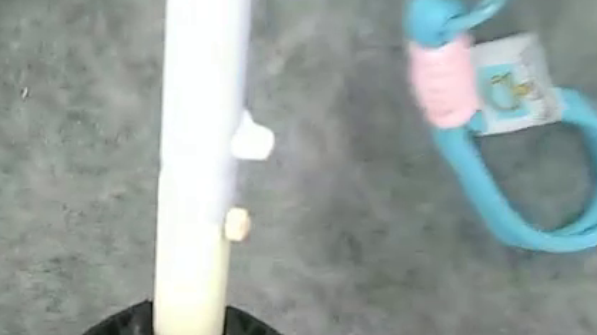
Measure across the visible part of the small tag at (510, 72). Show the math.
True size ≈ 2.9 cm
Edge pixels: (503, 39), (523, 128)
Size in the image = sqrt((523 - 503)^2 + (128 - 39)^2) = 91 px
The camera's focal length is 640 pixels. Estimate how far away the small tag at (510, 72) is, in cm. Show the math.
Depth = focal length * true size / size in the image = 640 * 2.9 / 91 = 20.4 cm
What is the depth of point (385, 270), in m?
0.22
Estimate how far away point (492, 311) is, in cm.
22.7
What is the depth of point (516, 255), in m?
0.22
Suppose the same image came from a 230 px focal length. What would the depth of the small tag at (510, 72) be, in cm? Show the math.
Depth = focal length * true size / size in the image = 230 * 2.9 / 91 = 7.3 cm
